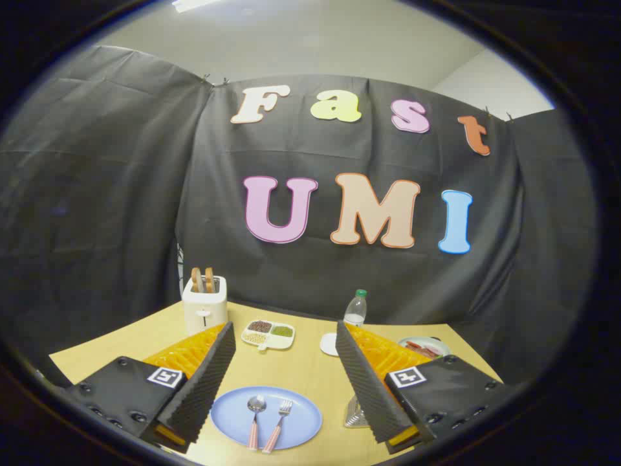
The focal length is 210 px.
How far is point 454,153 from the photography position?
80.1 centimetres

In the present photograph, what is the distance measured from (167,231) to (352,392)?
1012 mm

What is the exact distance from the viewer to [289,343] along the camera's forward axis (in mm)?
536

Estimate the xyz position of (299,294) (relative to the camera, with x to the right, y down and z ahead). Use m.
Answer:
(-0.045, 0.300, 0.863)

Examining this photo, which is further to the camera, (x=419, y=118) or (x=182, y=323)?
(x=419, y=118)

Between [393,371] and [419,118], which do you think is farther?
[419,118]

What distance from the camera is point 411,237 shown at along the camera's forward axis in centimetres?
82.2

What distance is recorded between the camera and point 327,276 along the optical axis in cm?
85.3

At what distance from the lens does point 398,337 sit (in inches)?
25.20

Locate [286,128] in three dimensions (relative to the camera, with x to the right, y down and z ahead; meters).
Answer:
(-0.100, -0.566, 0.883)

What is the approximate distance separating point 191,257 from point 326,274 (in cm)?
63.6

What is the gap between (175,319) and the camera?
0.542 m

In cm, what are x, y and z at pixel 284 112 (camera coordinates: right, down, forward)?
(-11.1, -68.4, 88.8)

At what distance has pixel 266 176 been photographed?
0.881 m

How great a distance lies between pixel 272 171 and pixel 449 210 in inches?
32.07

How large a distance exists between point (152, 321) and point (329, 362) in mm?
567

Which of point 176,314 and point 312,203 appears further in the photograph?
point 312,203

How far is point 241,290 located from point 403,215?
801 mm

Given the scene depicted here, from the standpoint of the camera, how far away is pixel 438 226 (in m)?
0.808

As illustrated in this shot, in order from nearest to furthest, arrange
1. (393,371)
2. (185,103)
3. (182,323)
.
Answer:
(393,371), (182,323), (185,103)

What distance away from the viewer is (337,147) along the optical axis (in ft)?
2.825

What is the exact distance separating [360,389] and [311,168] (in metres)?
0.889

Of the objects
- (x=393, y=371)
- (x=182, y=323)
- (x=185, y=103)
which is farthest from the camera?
(x=185, y=103)
